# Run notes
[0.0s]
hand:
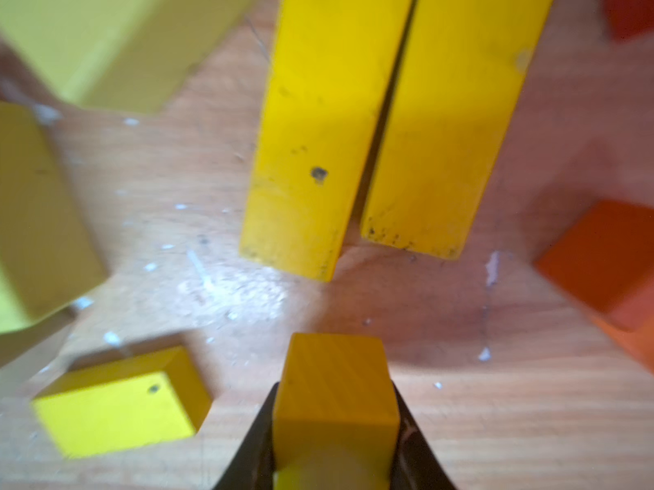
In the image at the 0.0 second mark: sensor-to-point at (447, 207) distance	77 millimetres.
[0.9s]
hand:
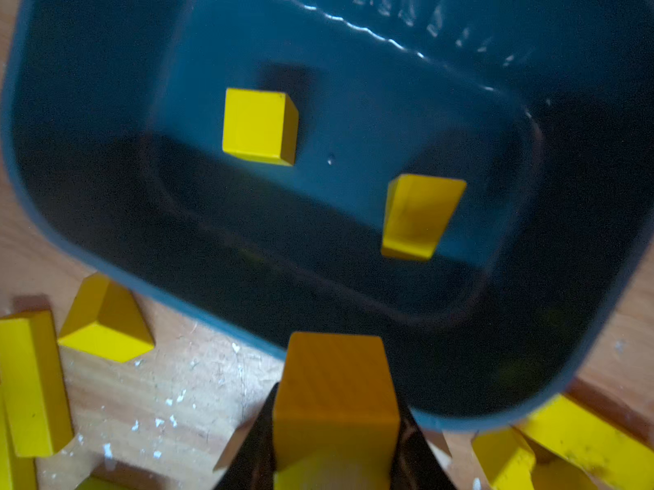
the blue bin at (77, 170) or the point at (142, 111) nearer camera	The blue bin at (77, 170).
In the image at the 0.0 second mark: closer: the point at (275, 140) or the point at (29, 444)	The point at (275, 140).
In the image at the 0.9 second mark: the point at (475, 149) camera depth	151 millimetres.
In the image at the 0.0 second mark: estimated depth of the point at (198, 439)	132 millimetres.
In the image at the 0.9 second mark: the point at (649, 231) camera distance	95 millimetres.
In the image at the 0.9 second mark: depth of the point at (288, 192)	168 millimetres.
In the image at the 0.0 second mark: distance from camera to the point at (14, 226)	82 millimetres.
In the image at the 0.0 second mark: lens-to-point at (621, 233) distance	74 millimetres.
